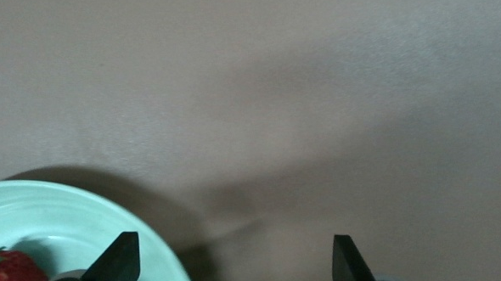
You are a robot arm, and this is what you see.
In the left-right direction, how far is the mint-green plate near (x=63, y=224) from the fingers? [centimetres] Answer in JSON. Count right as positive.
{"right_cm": -10.6}
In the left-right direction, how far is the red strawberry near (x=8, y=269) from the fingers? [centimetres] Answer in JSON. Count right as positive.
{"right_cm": -12.5}
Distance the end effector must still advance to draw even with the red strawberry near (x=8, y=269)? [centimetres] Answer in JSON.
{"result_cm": 1.2}
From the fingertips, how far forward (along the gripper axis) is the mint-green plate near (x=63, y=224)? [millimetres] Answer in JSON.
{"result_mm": 31}
